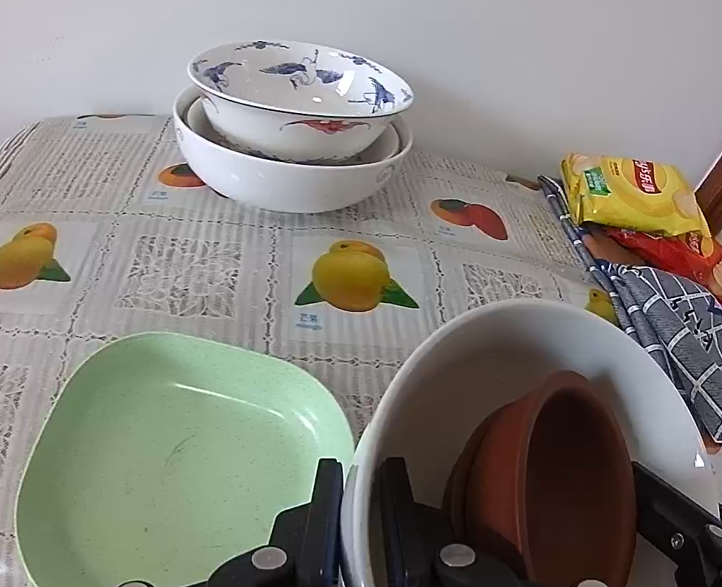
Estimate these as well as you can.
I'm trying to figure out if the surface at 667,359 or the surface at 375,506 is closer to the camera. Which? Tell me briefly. Going with the surface at 375,506.
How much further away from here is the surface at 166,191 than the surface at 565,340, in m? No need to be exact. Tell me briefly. Looks like 0.21 meters.
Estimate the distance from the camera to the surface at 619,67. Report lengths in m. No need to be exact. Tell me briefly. Somewhere near 0.45 meters.
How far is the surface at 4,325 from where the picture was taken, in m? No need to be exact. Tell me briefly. Approximately 0.22 meters.
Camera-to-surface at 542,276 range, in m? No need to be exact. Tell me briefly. Estimated at 0.38 meters.
